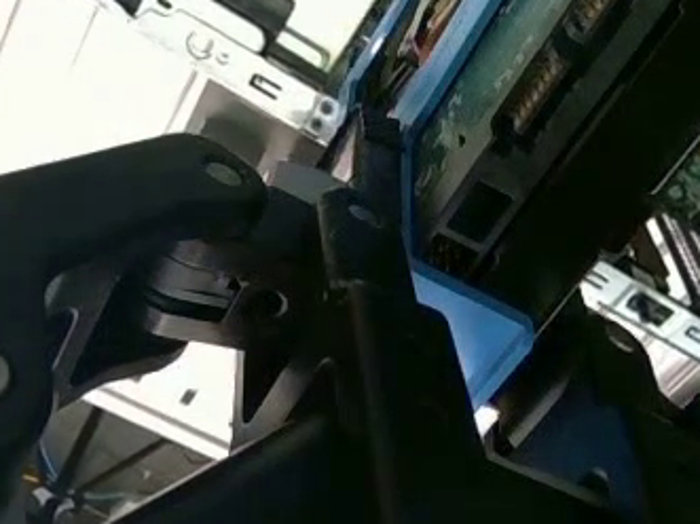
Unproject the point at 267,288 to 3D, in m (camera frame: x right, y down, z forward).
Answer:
(-0.011, 0.004, 0.116)

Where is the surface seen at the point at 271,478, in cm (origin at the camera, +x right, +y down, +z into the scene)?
(-0.7, 2.0, 7.6)

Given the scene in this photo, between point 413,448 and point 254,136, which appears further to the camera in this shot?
point 254,136

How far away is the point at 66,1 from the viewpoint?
0.470 meters

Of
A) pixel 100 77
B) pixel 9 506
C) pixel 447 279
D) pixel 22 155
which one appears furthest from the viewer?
pixel 22 155

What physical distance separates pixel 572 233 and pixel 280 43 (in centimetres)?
20.5

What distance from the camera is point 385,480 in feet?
0.237

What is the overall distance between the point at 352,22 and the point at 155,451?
5.298 ft

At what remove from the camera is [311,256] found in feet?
0.377

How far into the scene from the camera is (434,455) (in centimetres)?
7.7

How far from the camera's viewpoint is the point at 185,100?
0.496m

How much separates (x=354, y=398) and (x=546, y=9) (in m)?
0.070

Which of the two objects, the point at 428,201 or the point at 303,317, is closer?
the point at 303,317

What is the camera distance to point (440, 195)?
13.2 centimetres

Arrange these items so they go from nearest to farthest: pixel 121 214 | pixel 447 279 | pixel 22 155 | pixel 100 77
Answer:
pixel 121 214, pixel 447 279, pixel 100 77, pixel 22 155

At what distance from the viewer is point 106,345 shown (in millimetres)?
103

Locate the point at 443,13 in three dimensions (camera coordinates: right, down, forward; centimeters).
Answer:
(2.0, -5.4, 18.0)

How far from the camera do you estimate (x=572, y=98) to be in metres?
0.117

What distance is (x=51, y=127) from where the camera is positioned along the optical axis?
51.4 centimetres

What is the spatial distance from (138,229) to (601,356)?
2.63 inches

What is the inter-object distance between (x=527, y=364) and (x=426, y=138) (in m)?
0.046

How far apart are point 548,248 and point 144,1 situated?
0.210 m

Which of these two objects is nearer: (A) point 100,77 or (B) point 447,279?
(B) point 447,279
